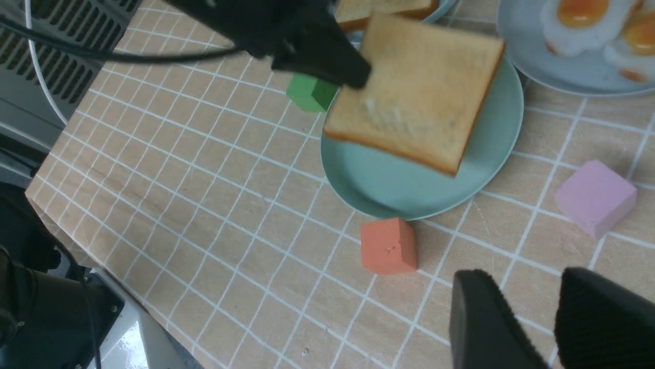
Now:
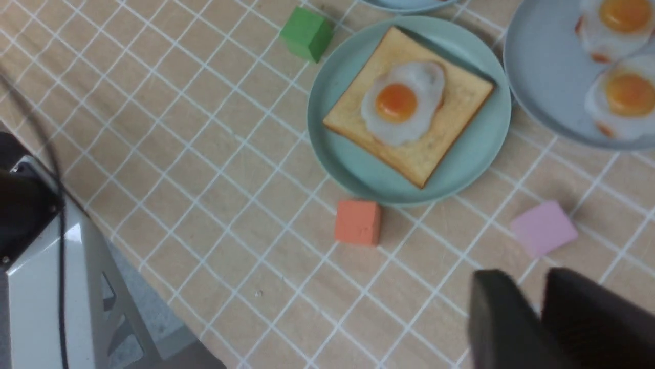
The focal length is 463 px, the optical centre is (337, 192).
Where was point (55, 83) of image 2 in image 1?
[117, 199]
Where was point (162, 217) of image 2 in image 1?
[208, 293]
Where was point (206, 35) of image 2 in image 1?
[233, 121]
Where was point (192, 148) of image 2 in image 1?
[229, 222]
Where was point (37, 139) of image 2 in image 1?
[104, 251]
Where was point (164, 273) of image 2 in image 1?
[213, 350]
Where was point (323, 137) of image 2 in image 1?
[341, 174]
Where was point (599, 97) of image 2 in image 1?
[621, 46]
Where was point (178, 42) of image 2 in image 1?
[210, 134]
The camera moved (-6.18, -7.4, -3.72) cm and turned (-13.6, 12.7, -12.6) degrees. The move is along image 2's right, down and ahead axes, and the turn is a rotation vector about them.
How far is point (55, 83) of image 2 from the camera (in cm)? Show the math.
In image 1: (117, 199)
Lens distortion: small
With the camera's turn undone = (117, 199) rotated by (13.6, -12.7, 12.6) degrees = (-21, 9)
Shift in x = -21 − 55 = -76 px
Pixels from centre = -21 − 337 = -358 px
Depth = (focal length × move right − pixels from centre × move ahead) / shift = (463 × (-6.18) − (-358) × (-3.72)) / (-76) = (-2861.34 − 1331.76) / (-76) = -4193.1 / (-76) = 55.2 cm
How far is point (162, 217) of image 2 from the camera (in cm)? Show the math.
In image 1: (208, 293)
Lens distortion: small
With the camera's turn undone = (208, 293) rotated by (13.6, -12.7, 12.6) degrees = (83, 141)
Shift in x = 83 − 162 = -79 px
Pixels from centre = 83 − 337 = -254 px
Depth = (focal length × move right − pixels from centre × move ahead) / shift = (463 × (-6.18) − (-254) × (-3.72)) / (-79) = (-2861.34 − 944.88) / (-79) = -3806.22 / (-79) = 48.2 cm
